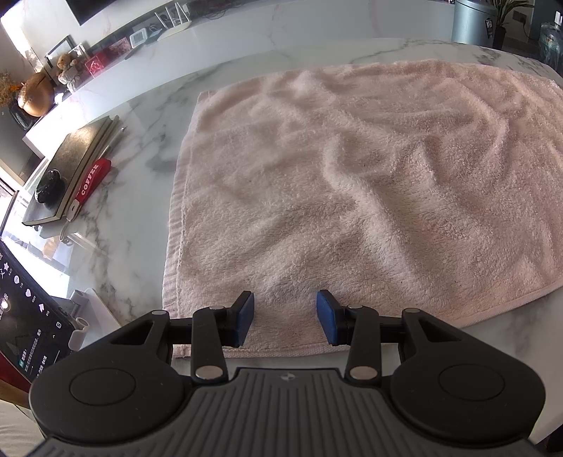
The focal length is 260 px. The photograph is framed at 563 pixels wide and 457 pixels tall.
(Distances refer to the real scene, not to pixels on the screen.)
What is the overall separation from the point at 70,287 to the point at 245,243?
21.6cm

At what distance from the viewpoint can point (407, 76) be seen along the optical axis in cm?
25.6

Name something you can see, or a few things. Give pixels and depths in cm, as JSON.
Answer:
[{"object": "pink terry towel", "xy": [352, 197], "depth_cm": 18.7}, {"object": "marble table", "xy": [141, 140], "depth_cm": 30.0}, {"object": "red item marked COFFEE", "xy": [92, 181], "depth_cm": 27.1}, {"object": "dark book", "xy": [67, 172], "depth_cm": 28.7}]

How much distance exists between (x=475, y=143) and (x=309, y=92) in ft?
0.59

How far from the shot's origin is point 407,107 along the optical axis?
8.88 inches

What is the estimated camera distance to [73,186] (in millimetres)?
276

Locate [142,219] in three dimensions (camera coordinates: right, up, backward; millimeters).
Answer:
(-140, 15, -229)

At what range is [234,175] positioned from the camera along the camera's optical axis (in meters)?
0.22

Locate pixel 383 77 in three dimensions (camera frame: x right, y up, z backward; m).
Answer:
(0.117, 0.188, -0.260)

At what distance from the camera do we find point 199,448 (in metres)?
0.04

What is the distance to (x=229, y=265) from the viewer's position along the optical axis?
182 mm

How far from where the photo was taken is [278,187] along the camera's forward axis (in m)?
0.20

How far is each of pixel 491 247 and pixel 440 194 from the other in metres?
0.06

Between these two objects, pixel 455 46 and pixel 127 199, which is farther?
pixel 455 46

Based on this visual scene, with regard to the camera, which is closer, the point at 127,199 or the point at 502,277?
the point at 502,277

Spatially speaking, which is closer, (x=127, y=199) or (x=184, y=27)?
(x=127, y=199)

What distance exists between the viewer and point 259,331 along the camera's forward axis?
156 mm

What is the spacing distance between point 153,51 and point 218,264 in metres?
1.45
